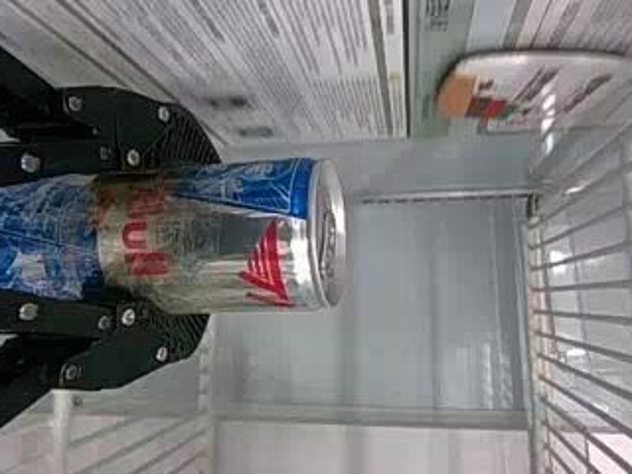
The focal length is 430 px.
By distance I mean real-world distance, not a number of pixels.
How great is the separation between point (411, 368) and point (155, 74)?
0.982ft

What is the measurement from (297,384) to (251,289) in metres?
0.272

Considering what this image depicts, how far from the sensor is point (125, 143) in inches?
5.45

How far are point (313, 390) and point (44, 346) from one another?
292 millimetres

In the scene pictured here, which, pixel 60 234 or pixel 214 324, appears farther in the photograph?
pixel 214 324

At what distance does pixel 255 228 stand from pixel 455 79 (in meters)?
0.096

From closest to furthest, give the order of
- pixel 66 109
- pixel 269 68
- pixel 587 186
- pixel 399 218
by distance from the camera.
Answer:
pixel 66 109
pixel 269 68
pixel 587 186
pixel 399 218

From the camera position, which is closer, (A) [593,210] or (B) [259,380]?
(A) [593,210]

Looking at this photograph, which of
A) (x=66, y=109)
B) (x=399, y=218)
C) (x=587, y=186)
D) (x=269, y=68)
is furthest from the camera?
(x=399, y=218)

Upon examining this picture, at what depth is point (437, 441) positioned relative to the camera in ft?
1.112

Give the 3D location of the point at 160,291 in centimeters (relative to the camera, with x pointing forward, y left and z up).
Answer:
(14.3, 5.0, -1.8)

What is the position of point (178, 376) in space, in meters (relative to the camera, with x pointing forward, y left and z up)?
(0.357, 0.110, -0.113)

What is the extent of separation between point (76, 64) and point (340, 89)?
10.0 cm

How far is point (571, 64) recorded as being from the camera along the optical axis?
0.146 m

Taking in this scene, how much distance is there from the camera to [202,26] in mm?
141

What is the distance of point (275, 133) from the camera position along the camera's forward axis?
0.752 feet

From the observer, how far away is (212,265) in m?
0.137

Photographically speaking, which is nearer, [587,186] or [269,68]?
[269,68]

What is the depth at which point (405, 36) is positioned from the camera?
0.463 feet

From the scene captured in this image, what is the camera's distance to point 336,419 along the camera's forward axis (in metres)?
0.373

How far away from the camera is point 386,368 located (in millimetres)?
369

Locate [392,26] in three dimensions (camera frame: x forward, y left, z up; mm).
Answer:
(136, -25, 68)

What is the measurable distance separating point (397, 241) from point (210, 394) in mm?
212
